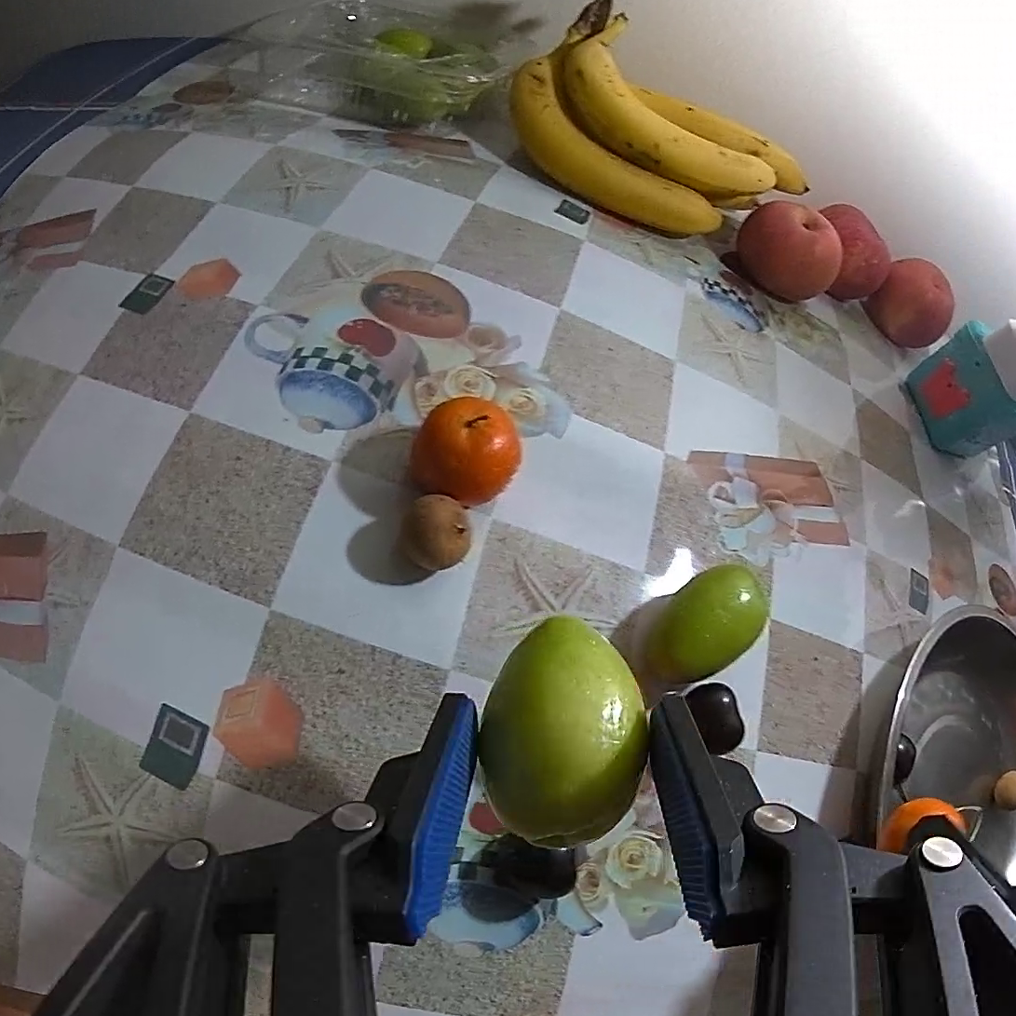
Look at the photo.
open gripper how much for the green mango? It's about 3.5 cm across.
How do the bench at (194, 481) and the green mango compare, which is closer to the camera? The green mango, by the look of it.
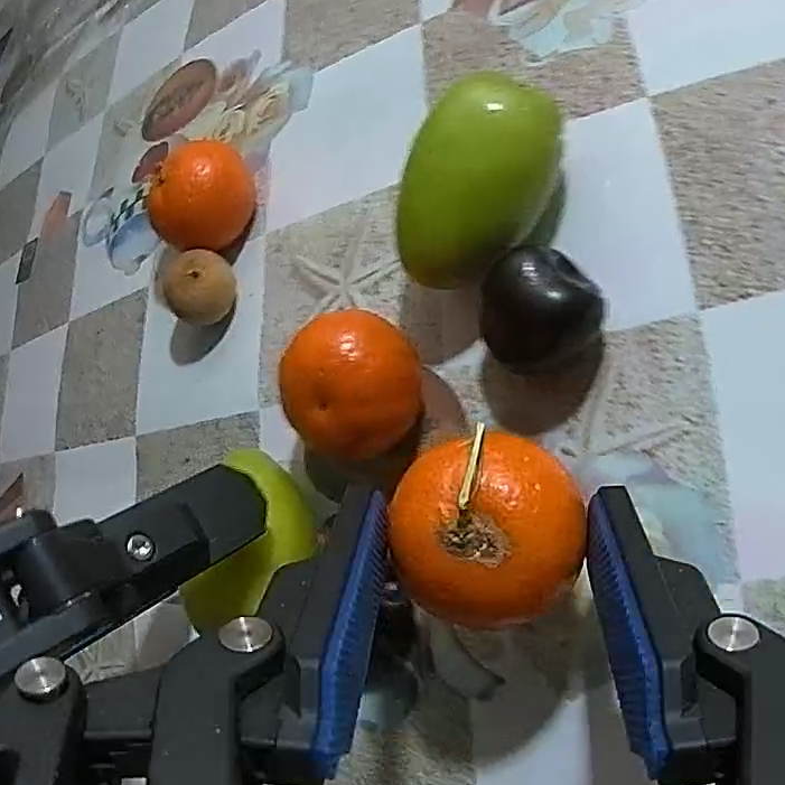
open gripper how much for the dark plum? It's about 2.8 cm across.
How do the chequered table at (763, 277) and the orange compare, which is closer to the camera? The orange, by the look of it.
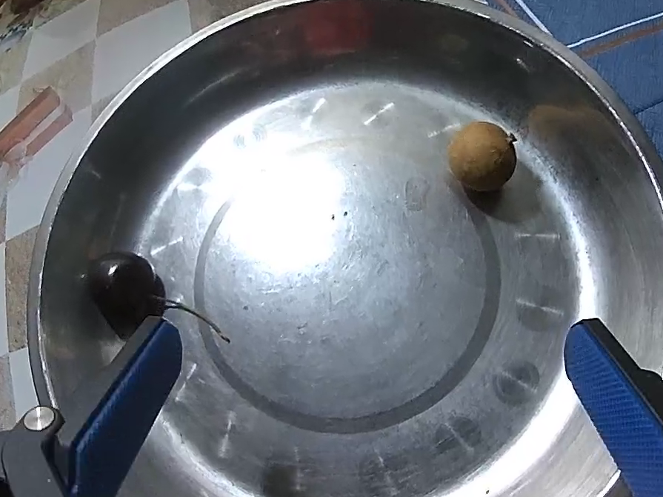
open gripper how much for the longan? It's about 2.5 cm across.
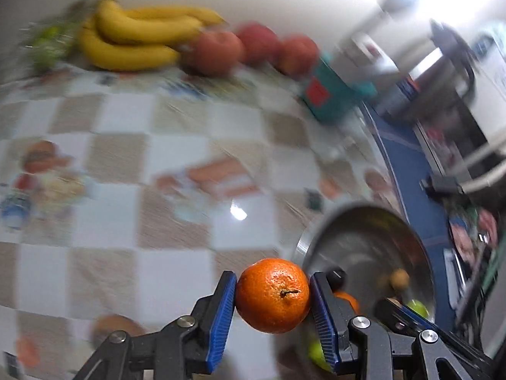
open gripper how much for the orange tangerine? It's about 3.6 cm across.
